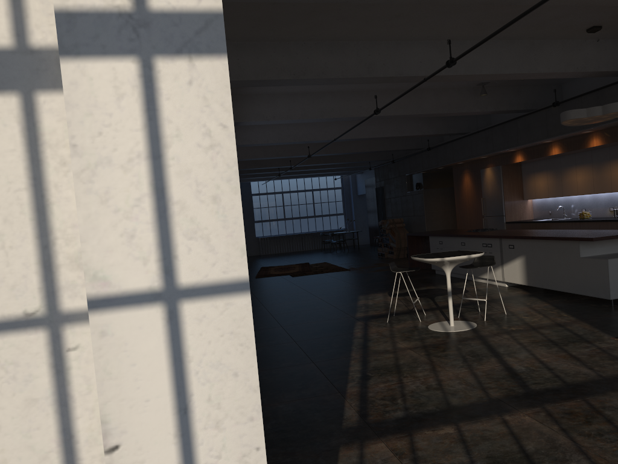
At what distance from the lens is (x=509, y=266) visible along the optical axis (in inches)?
374

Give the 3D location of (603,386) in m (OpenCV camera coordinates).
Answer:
(2.21, 1.16, 4.34)

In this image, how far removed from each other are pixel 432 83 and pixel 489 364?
6.75 meters

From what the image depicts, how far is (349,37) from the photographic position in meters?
7.29

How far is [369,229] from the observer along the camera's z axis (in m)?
25.4

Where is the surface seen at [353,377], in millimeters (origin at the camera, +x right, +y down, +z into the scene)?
(216, 1294, 5181)

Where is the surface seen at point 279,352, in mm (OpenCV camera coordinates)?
(-624, 1305, 6417)

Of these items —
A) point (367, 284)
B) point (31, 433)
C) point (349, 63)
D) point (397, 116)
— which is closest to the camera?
point (31, 433)

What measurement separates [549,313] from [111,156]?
692 cm

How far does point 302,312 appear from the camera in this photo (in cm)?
901

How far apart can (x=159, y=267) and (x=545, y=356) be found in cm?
482

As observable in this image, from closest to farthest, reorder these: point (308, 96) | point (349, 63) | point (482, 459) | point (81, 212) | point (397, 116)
point (81, 212)
point (482, 459)
point (349, 63)
point (308, 96)
point (397, 116)

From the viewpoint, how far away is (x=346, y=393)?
473 centimetres

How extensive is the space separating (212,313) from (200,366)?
0.14m

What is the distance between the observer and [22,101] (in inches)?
55.2

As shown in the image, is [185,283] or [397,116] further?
[397,116]

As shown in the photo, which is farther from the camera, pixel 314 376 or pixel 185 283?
pixel 314 376

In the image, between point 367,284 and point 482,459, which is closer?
point 482,459

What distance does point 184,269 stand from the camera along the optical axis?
4.54 feet

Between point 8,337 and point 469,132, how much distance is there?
14053 mm

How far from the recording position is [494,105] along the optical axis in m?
11.2

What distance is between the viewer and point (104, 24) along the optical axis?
1.32 m

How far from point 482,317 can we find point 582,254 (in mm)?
1811
